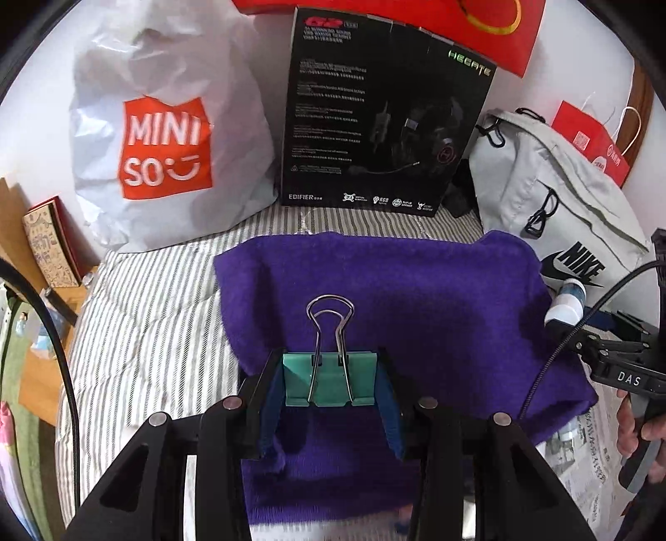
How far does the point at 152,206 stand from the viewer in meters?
0.175

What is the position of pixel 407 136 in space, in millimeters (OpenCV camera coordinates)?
(83, -163, 229)

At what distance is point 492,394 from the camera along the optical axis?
181 millimetres

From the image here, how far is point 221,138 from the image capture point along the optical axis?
15.0 centimetres

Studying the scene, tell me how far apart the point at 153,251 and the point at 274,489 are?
260mm

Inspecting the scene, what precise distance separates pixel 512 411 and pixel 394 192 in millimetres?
277

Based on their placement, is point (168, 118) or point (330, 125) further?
point (330, 125)

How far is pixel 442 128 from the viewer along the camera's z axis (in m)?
0.220

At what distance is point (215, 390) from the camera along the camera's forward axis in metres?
0.167

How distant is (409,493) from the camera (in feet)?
0.422

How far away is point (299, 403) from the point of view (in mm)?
109

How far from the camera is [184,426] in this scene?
6.5 cm

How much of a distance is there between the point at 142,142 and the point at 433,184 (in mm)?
312

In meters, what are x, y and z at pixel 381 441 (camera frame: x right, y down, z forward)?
(0.037, 0.107, 0.154)

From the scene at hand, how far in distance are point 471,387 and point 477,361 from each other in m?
0.027

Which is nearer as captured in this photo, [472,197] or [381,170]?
[381,170]

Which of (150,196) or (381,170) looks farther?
(381,170)

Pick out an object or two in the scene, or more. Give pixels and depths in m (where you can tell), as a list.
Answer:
- teal metal binder clip (331, 380): 0.108 m
- red paper bag (394, 17)
- fuzzy purple cloth (415, 292): 0.236 m
- headset box (386, 112): 0.206 m
